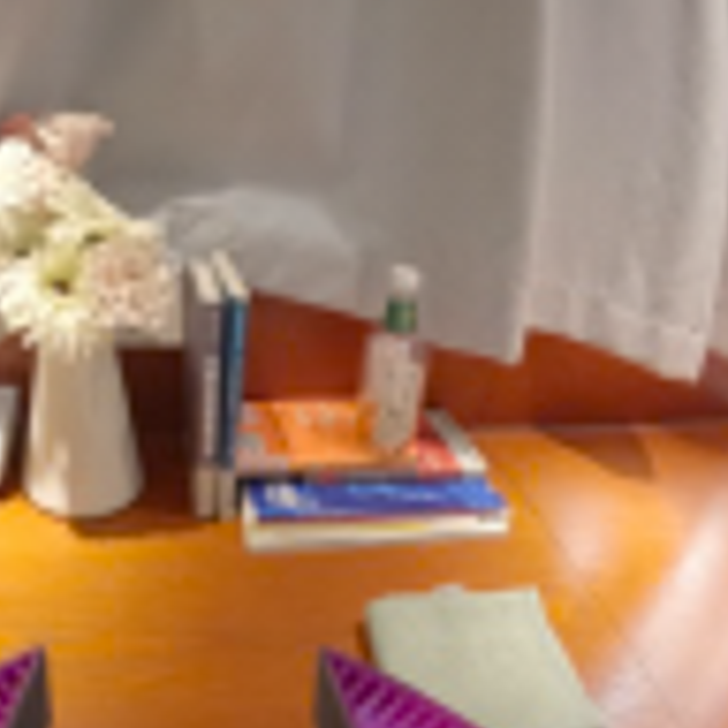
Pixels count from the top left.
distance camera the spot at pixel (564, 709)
486 millimeters
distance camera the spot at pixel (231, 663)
496 millimeters
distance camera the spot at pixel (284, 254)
754 millimeters
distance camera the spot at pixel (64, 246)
505 millimeters
